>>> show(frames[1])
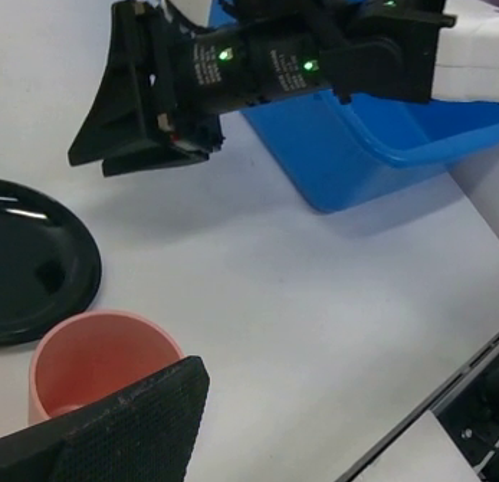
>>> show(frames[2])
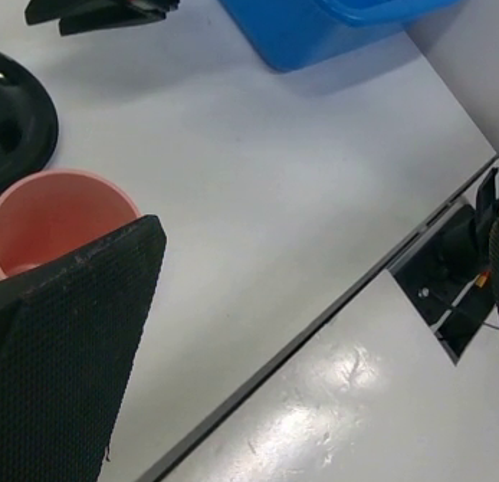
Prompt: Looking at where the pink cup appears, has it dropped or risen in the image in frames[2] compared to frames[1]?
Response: risen

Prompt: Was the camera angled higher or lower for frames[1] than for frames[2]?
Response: higher

